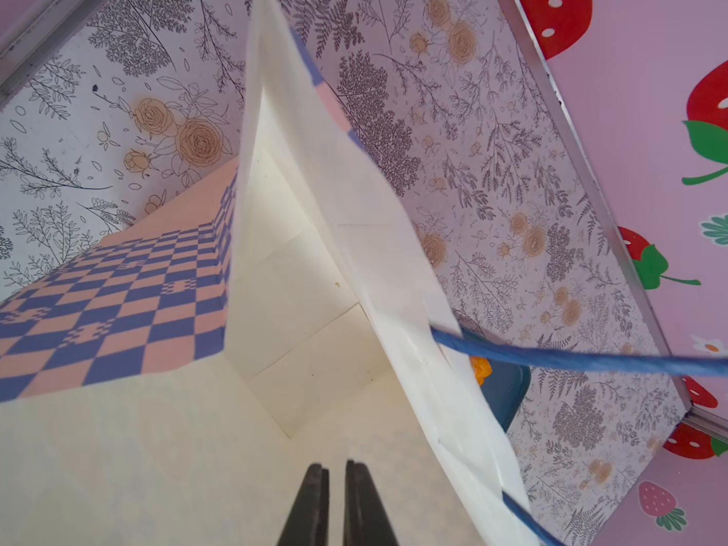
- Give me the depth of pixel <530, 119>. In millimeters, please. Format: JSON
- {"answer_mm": 447}
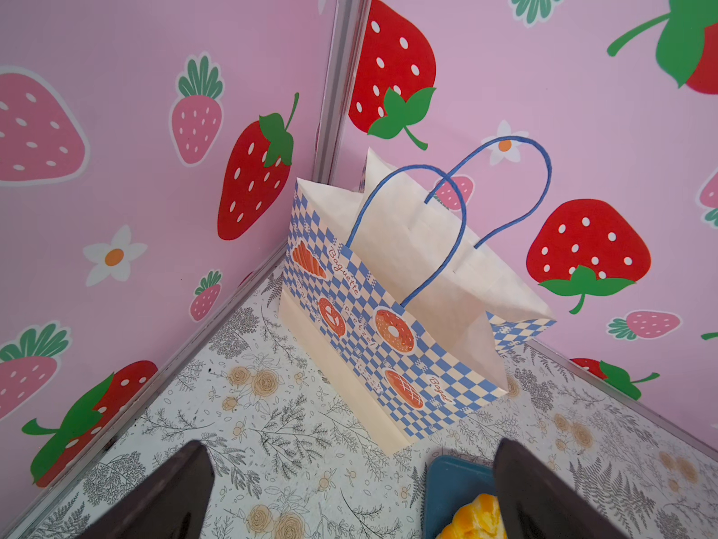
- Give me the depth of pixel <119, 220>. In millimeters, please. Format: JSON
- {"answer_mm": 284}
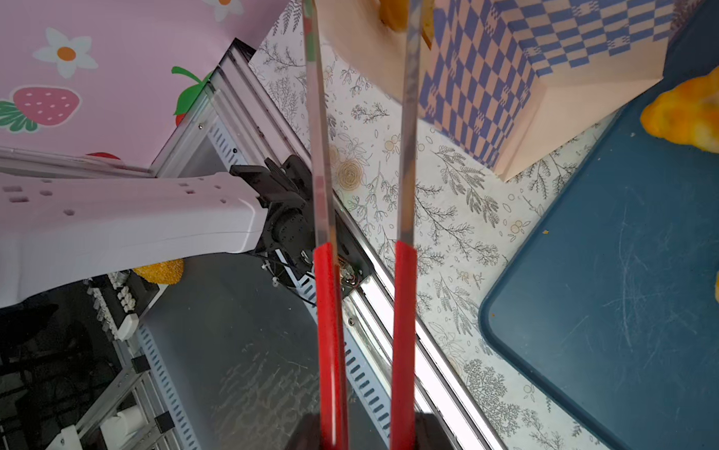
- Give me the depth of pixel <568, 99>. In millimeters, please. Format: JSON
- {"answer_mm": 328}
